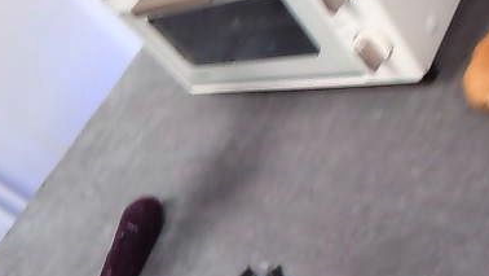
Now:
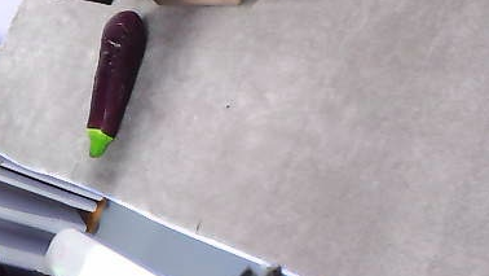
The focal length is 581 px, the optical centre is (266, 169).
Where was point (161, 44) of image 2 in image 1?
[175, 230]
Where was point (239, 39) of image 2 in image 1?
[251, 237]
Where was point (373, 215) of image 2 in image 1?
out of view
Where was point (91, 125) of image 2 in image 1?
out of view
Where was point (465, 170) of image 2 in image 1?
out of view
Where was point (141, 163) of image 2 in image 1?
out of view
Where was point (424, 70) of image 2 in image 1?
out of view
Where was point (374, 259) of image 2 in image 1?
out of view
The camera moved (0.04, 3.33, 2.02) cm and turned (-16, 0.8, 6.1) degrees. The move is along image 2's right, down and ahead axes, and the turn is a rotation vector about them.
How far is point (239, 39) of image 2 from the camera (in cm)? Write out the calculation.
Same point in image 1: (251, 237)
Lens distortion: small
With the camera's turn undone = (251, 237) rotated by (16, -0.8, -6.1) degrees = (241, 76)
Disparity in y = 76 − 39 = 37 px
Pixels from centre = 76 − 169 = -93 px
Depth = (focal length × move down − pixels from centre × move ahead) ÷ disparity = (581 × 3.33 − (-93) × 2.02) ÷ 37 = (1934.73 − (-187.86)) ÷ 37 = 2122.59 ÷ 37 = 57.4 cm
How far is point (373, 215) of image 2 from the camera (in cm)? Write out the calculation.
Same point in image 1: out of view, so can't triangulate
Estimated depth ≈ 42.8 cm
